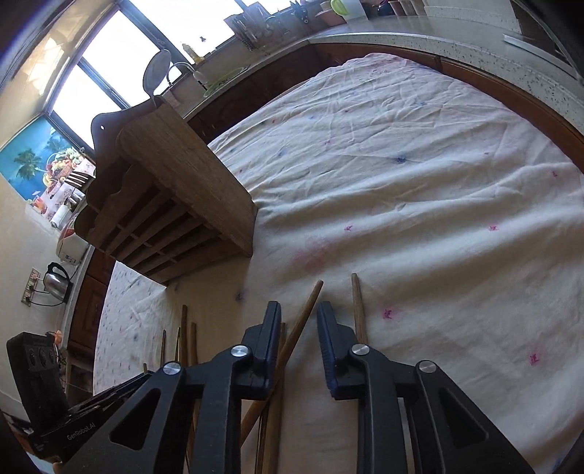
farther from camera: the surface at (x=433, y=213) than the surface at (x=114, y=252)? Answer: No.
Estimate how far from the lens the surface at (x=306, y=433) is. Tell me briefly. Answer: Close to 9.2cm.
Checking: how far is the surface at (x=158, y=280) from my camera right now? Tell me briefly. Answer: Roughly 22.5cm.
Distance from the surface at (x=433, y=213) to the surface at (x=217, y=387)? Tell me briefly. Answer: About 14.1cm apart.
